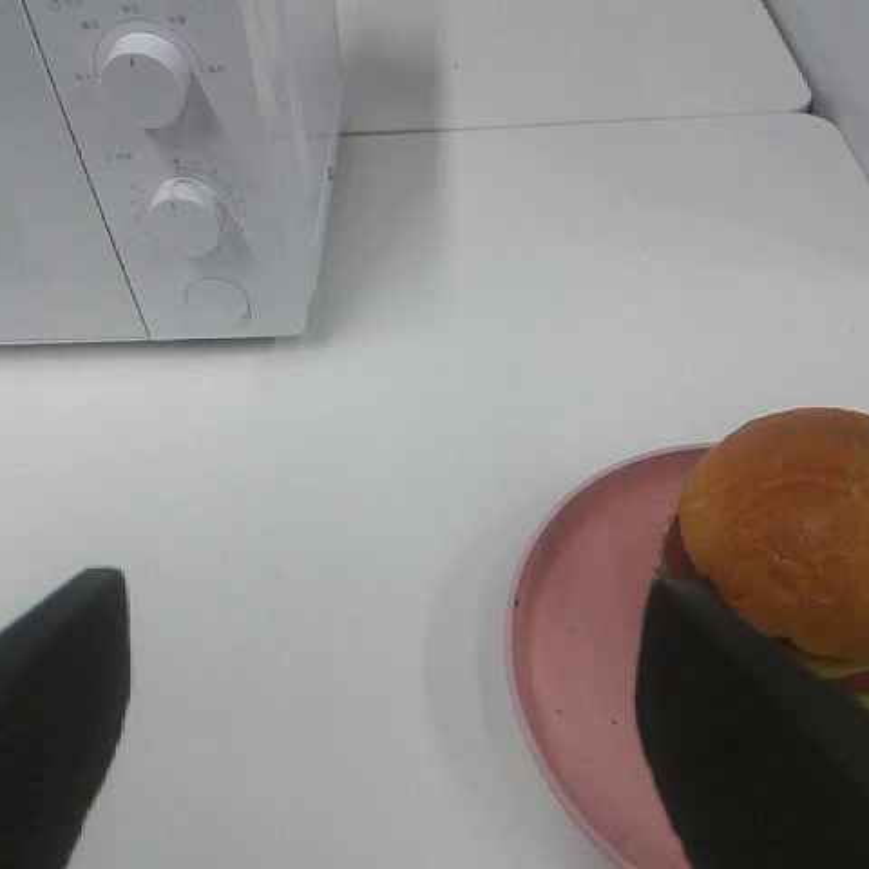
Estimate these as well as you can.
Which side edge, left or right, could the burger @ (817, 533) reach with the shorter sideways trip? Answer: right
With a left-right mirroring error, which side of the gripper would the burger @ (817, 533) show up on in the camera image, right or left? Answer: left
